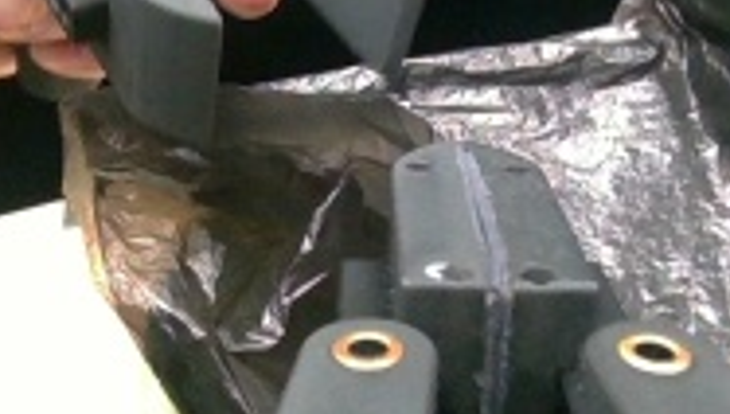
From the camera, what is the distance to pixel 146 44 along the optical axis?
0.117 metres

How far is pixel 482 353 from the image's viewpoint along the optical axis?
0.259ft

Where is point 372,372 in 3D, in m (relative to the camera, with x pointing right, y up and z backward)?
(0.001, -0.013, -0.068)

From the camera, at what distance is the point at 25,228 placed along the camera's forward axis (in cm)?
56.2

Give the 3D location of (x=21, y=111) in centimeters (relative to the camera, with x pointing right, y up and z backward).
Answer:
(-48.8, 13.7, -120.3)

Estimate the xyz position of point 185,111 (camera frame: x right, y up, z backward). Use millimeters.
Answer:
(-27, 15, -129)

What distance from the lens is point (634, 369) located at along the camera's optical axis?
0.224 feet

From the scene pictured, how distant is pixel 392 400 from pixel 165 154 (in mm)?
118

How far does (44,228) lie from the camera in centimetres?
56.1

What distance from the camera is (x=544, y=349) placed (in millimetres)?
78

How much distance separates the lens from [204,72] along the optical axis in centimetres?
12.3

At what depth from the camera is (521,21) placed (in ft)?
4.665

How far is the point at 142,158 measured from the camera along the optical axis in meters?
0.172
